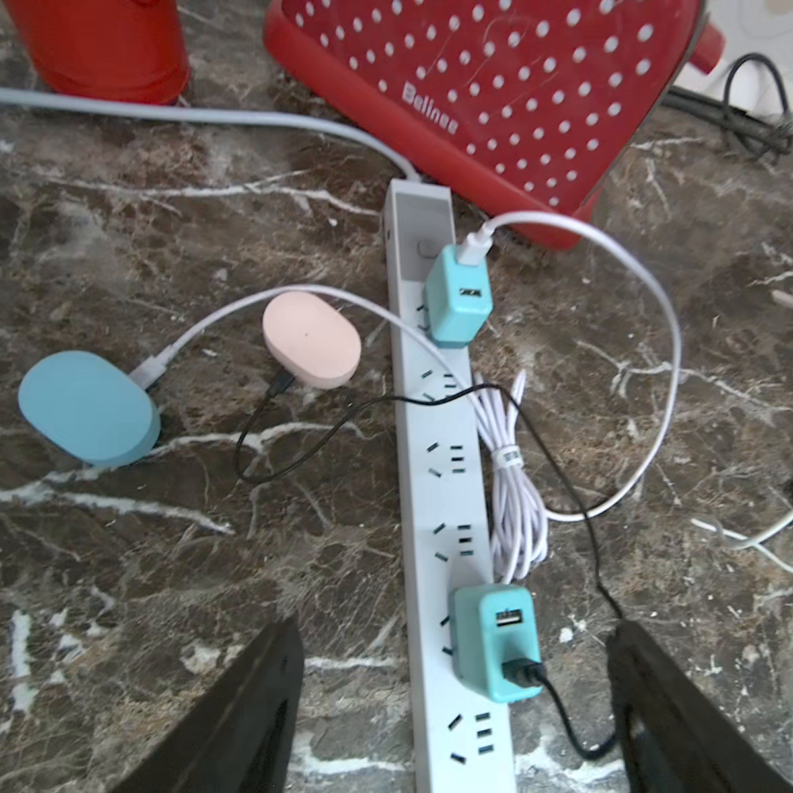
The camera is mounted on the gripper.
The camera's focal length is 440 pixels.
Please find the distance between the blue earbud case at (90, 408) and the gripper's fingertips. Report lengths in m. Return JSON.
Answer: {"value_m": 0.212}
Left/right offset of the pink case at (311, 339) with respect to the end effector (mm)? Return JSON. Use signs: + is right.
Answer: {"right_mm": -80}
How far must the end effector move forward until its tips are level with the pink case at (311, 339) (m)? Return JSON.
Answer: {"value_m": 0.180}
